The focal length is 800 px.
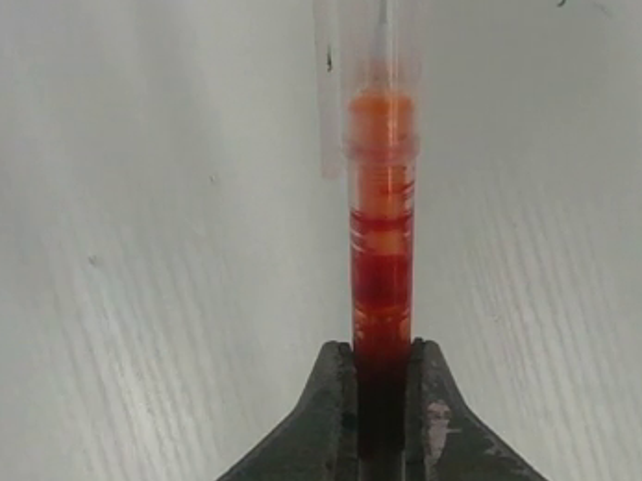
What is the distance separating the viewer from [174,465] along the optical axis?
24.9cm

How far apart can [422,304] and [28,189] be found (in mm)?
123

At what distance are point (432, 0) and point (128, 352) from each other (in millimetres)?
142

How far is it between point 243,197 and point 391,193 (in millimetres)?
130

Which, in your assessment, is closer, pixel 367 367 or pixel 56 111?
pixel 367 367

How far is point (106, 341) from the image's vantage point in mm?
247

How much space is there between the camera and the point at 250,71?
245 mm

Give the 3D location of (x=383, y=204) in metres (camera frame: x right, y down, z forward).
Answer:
(0.010, -0.005, 0.121)

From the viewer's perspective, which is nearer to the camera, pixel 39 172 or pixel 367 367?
pixel 367 367

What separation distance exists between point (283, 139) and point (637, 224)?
11.6 centimetres

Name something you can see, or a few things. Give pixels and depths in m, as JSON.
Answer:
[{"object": "slim red-orange pen", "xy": [383, 237], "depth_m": 0.123}]

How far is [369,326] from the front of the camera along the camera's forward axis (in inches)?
5.01

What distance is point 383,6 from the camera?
245 mm

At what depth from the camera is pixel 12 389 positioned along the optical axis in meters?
0.247

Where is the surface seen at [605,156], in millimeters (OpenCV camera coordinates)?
(92, -27, 249)

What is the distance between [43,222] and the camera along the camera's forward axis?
0.246m

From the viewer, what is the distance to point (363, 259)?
0.125m
